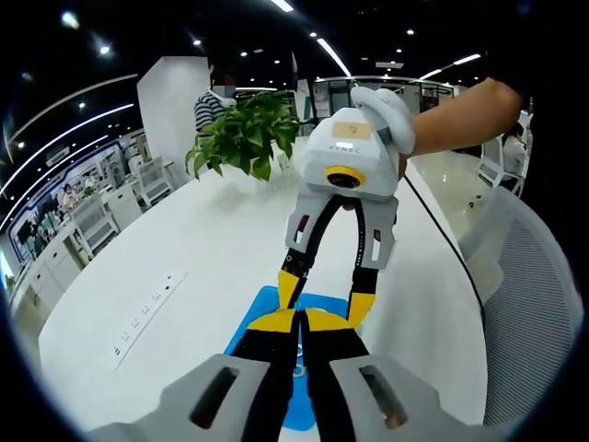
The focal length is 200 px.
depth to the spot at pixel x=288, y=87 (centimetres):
435.8
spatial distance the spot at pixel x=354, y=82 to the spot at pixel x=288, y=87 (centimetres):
209.9
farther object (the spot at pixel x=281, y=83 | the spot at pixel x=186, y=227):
spot at pixel x=281, y=83
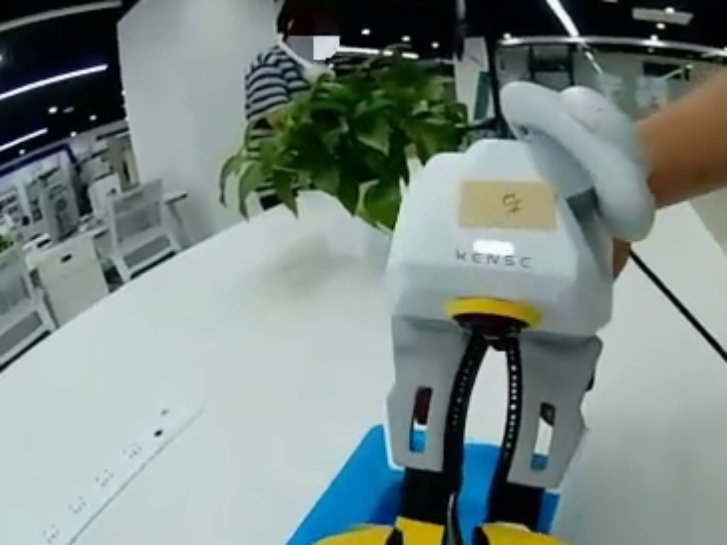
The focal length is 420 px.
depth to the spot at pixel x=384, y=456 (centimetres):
25.0
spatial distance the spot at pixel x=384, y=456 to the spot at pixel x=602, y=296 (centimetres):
18.9
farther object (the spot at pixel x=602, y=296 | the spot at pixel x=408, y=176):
spot at pixel x=408, y=176
